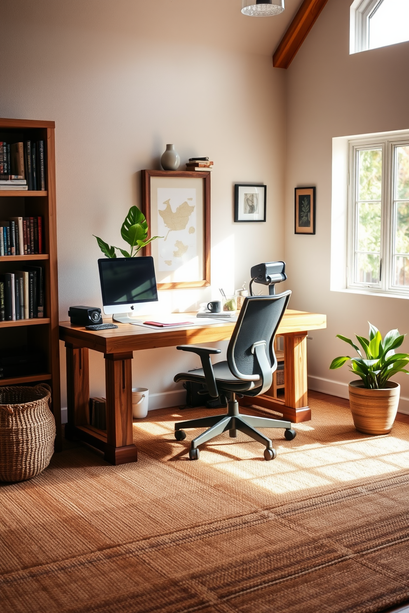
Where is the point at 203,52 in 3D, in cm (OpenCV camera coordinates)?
(-1, -190, 496)

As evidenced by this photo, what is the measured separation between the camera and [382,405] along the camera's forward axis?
14.0 feet

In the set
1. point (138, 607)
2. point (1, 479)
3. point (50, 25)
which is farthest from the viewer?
point (50, 25)

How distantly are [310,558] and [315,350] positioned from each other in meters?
2.88

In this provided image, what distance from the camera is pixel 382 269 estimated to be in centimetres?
499

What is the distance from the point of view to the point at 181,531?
296cm

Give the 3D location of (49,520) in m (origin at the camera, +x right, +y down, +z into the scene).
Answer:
(-0.72, 1.00, 3.10)

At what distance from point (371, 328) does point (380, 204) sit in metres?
1.10

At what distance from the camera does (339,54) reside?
16.5 ft

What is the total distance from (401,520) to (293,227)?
301 cm

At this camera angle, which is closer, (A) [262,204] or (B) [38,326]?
(B) [38,326]

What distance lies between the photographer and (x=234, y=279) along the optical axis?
17.5ft

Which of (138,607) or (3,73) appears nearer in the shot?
(138,607)

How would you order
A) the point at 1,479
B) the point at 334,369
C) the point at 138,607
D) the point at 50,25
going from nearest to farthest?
1. the point at 138,607
2. the point at 1,479
3. the point at 50,25
4. the point at 334,369

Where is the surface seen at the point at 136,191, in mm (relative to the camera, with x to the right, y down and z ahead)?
(-484, -823, 4730)

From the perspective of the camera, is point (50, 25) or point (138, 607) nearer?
point (138, 607)

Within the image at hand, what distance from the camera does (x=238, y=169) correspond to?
5.26m

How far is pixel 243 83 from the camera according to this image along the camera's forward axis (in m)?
5.22

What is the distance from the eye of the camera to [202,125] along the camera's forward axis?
5.01 metres

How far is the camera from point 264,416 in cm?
475

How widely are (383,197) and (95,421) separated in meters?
2.65

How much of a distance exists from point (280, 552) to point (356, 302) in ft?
8.82

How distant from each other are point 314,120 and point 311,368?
2.02 meters
